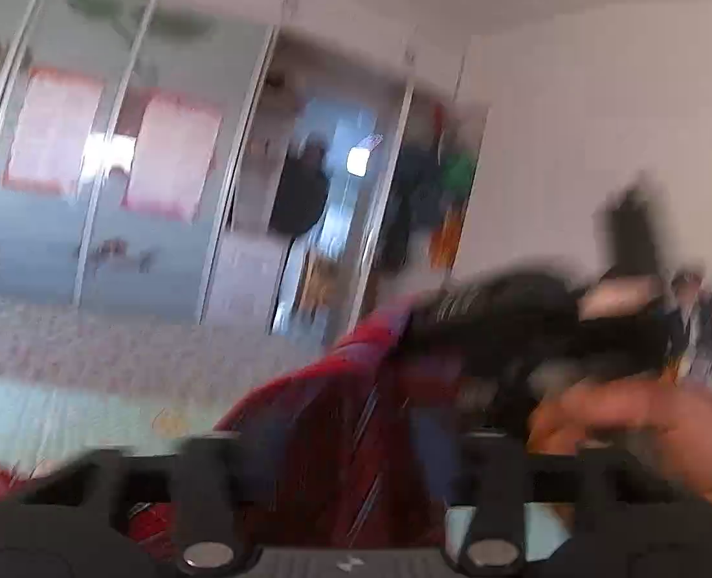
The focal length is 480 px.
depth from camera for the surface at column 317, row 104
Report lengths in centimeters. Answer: around 258.2cm
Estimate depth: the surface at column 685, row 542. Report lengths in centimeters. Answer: around 5.2cm
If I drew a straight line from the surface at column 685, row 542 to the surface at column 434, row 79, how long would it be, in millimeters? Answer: around 2965mm
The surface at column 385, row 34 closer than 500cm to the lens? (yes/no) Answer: yes
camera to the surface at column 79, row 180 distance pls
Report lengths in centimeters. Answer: around 204.5cm
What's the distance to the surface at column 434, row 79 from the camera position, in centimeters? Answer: around 268.6cm
